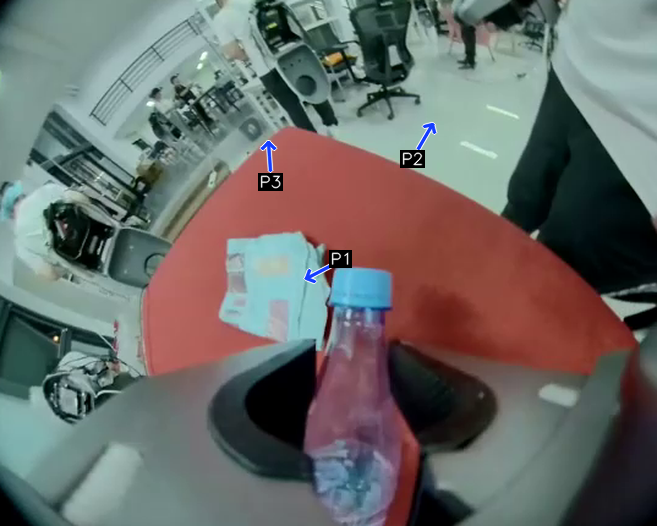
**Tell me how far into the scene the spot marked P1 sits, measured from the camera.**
Around 18.1 centimetres.

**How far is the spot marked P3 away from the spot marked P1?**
Around 35.7 centimetres.

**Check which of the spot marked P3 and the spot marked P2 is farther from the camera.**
The spot marked P2.

